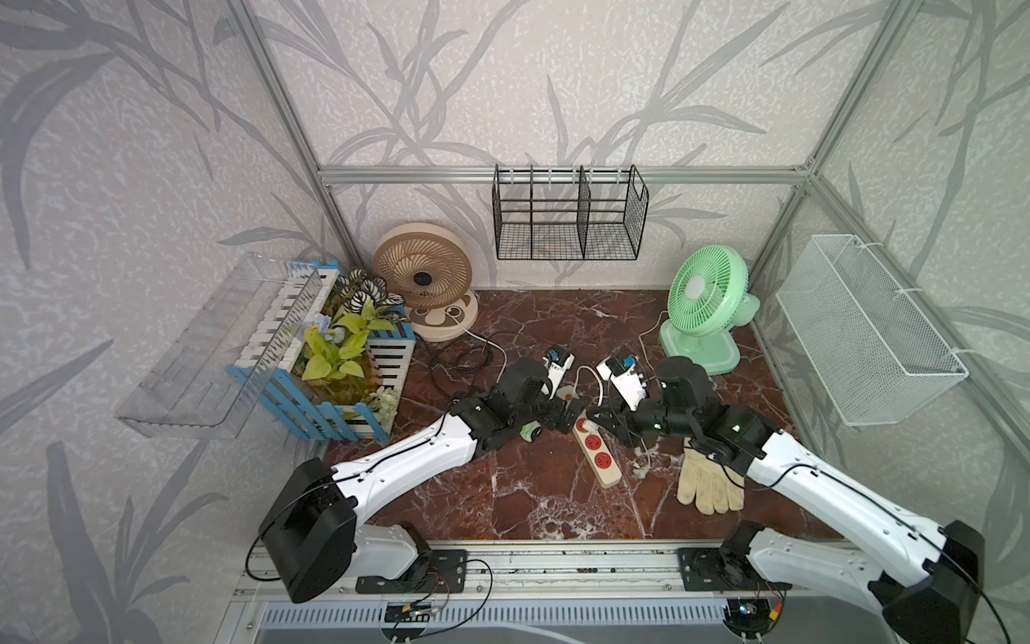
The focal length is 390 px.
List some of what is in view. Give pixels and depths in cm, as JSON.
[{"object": "beige desk fan", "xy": [426, 266], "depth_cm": 93.6}, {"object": "green potted plant", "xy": [333, 345], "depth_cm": 81.7}, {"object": "blue white wooden crate", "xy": [321, 365], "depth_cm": 74.6}]
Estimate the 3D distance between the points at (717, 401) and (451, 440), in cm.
37.8
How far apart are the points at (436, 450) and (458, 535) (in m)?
0.384
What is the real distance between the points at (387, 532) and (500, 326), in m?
0.642
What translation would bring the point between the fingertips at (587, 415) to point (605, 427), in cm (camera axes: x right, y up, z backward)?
2.7, -1.4, 3.0
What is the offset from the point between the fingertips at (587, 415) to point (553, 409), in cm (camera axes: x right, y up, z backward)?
-6.2, 1.0, 0.2
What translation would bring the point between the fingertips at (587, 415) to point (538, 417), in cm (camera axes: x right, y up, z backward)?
-8.8, 0.0, 1.8
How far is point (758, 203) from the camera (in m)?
1.055
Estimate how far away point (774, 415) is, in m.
0.964
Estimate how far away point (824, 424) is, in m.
0.951
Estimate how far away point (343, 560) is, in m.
0.437
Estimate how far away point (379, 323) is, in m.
0.846
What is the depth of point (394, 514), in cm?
82.0
